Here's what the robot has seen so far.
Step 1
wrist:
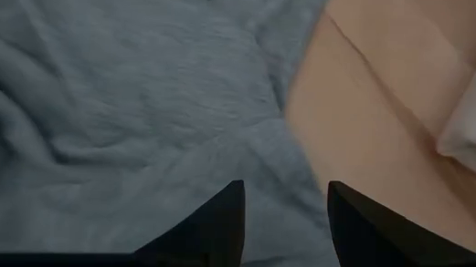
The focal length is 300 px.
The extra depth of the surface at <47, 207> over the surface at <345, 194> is 0.084 metres.
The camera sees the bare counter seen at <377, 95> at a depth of 0.153 metres.
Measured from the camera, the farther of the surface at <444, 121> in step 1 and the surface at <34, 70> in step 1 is the surface at <34, 70> in step 1.
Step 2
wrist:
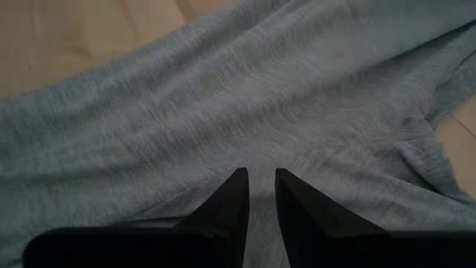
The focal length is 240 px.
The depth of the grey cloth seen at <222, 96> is 0.183 metres.
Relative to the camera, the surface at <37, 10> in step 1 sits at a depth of 0.202 metres.
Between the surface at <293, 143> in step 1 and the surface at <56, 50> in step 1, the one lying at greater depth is the surface at <56, 50> in step 1.
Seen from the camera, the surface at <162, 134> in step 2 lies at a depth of 0.166 metres.
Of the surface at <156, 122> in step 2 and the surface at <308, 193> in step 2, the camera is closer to the surface at <308, 193> in step 2.
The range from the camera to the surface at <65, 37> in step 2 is 0.230 metres.
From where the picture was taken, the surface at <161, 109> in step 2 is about 0.178 metres away.
